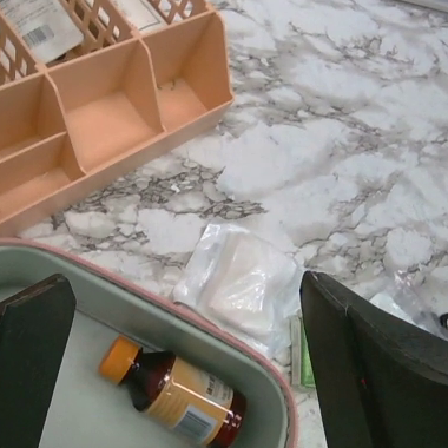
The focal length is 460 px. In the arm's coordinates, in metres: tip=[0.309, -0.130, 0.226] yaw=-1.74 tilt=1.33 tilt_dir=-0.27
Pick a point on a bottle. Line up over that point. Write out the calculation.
Bottle: at (189, 401)
Going straight down, the gripper lands at: (88, 368)
Offset right in the picture ≈ 0.059 m
Offset up in the picture ≈ -0.024 m
Picture right, in the arm's axes = (cos(yaw), sin(yaw)) = (cos(-1.74), sin(-1.74)) = (-0.168, -0.986)
Picture up, in the arm's axes = (-sin(yaw), cos(yaw)) = (0.986, -0.168)
Move = offset right × picture right + offset up × picture up = 0.059 × (-0.168, -0.986) + (-0.024) × (0.986, -0.168) = (-0.034, -0.054) m
Goal = tip + move = (0.309, -0.130) + (-0.034, -0.054) = (0.275, -0.184) m
Distance to move = √((-0.034)² + (-0.054)²) = 0.064 m
Lined up to begin with (within 0.02 m)? 0.064 ≥ 0.02, so no
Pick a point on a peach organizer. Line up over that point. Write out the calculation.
Peach organizer: at (6, 136)
Going straight down, the gripper lands at: (88, 368)
Offset right in the picture ≈ -0.079 m
Offset up in the picture ≈ 0.156 m
Picture right, in the arm's axes = (cos(yaw), sin(yaw)) = (cos(-1.74), sin(-1.74)) = (-0.168, -0.986)
Picture up, in the arm's axes = (-sin(yaw), cos(yaw)) = (0.986, -0.168)
Move = offset right × picture right + offset up × picture up = -0.079 × (-0.168, -0.986) + 0.156 × (0.986, -0.168) = (0.167, 0.052) m
Goal = tip + move = (0.309, -0.130) + (0.167, 0.052) = (0.476, -0.078) m
Distance to move = √(0.167² + 0.052²) = 0.175 m
Lined up to begin with (within 0.02 m)? 0.175 ≥ 0.02, so no
